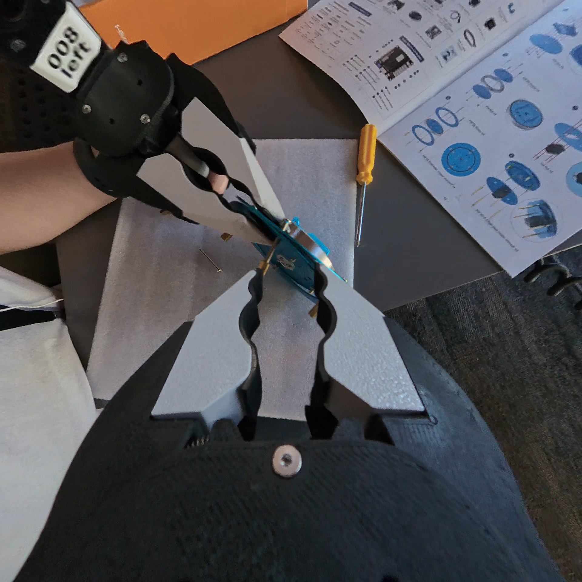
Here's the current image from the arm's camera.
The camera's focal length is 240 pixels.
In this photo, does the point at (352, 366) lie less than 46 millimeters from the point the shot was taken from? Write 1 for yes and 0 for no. 0
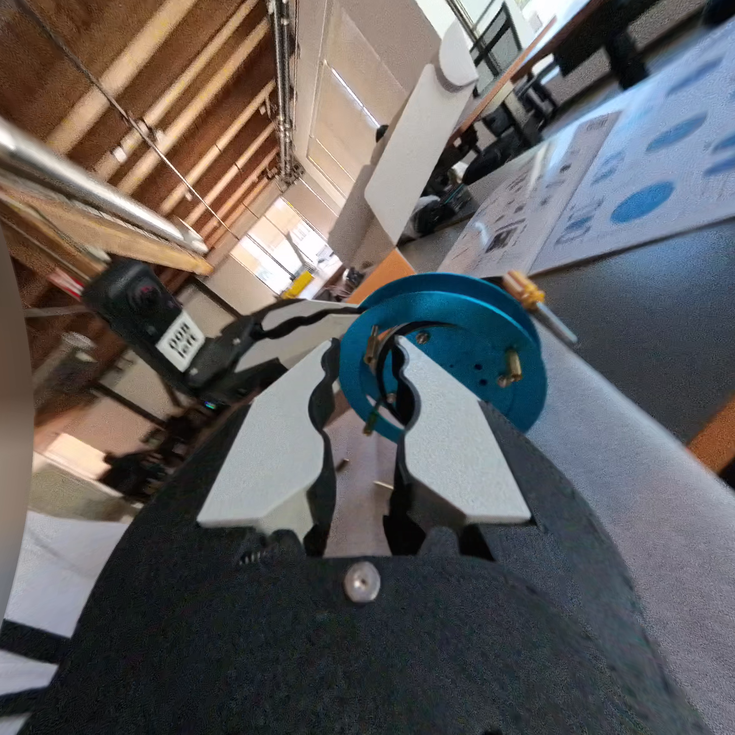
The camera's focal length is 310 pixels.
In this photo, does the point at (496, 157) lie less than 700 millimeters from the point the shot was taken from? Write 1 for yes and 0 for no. 0
